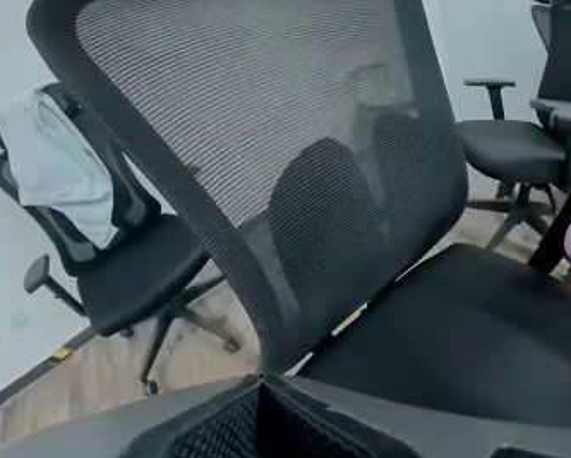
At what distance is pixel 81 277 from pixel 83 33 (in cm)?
96.3

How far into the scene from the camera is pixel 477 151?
28.83 inches

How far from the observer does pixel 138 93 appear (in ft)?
0.63

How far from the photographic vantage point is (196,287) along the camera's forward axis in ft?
3.69

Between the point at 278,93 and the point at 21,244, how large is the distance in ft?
4.26

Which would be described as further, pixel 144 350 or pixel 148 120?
pixel 144 350

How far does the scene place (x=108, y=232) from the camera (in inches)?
34.90

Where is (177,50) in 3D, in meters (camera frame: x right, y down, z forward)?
(-0.097, -0.170, 0.206)

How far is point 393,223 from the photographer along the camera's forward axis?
360mm

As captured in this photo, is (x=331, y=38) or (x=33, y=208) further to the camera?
(x=33, y=208)

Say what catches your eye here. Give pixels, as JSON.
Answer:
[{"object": "seat", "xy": [498, 330]}]

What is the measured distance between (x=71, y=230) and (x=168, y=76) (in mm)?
930

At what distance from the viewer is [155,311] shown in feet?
2.23

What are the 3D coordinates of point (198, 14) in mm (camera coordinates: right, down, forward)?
(-80, -215, 210)

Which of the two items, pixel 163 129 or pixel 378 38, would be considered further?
pixel 378 38

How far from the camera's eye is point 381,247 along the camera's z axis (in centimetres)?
35.7

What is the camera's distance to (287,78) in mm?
260

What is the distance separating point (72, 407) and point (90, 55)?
55.02 inches
